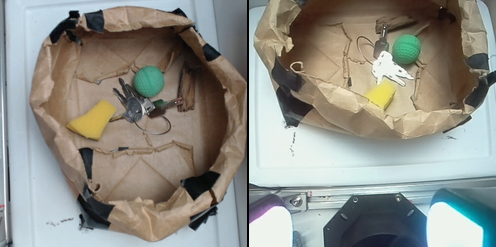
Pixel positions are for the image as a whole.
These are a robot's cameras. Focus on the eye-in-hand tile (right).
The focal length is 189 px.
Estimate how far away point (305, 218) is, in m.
0.290
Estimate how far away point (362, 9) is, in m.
0.285
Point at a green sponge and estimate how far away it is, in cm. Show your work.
Location: (405, 49)
Edge pixels: (392, 48), (420, 51)
Size in the image = √((420 - 392)² + (51 - 48)²) = 28 px
True size ≈ 4.0 cm
Distance = focal length × true size / size in the image = 189 × 4.0 / 28 = 27.0 cm
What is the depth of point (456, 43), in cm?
26.5
